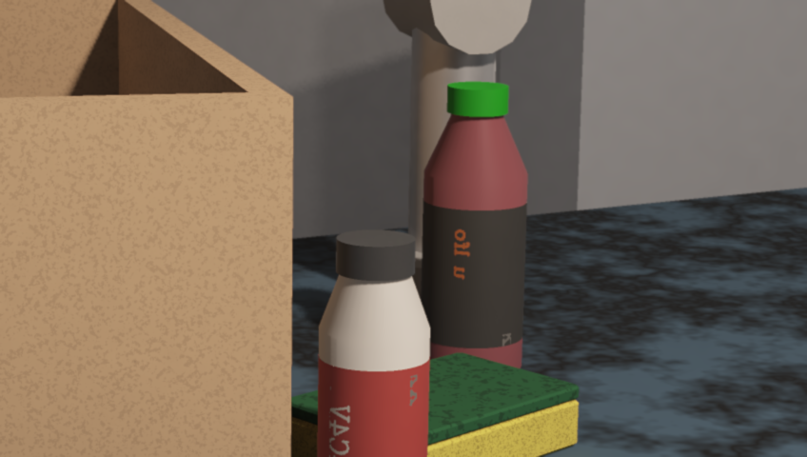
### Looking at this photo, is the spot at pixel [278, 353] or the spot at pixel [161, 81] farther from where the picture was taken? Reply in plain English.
That's the spot at pixel [161, 81].

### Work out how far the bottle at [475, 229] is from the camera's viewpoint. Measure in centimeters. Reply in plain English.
It's about 94.0 centimetres away.

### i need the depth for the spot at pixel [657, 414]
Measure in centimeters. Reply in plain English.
About 90.3 centimetres.

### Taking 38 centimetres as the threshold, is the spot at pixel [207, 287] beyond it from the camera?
Yes.

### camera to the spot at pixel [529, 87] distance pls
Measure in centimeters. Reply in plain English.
It's 236.5 centimetres away.

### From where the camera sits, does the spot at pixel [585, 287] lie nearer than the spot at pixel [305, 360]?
No.

